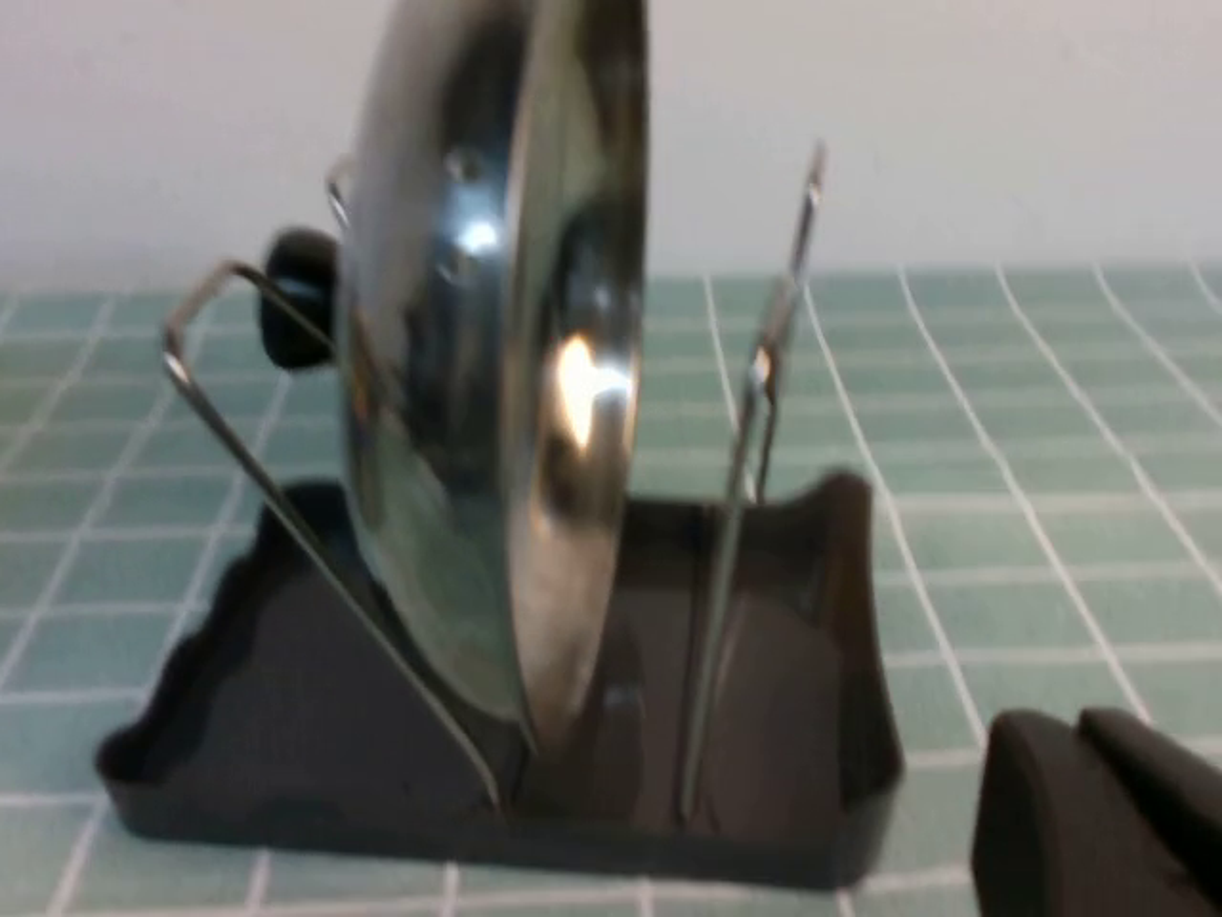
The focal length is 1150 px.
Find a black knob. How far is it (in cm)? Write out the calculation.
Position in the image: (298, 266)
Edge pixels: (293, 370), (301, 229)
Apparent span = √((301 − 293)² + (370 − 229)²) = 141 px
True span ≈ 3.3 cm
Distance from the camera = focal length × true span / apparent span = 1150 × 3.3 / 141 = 26.9 cm
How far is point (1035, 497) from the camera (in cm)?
42.8
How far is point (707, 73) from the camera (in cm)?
52.6
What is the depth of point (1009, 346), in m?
0.520
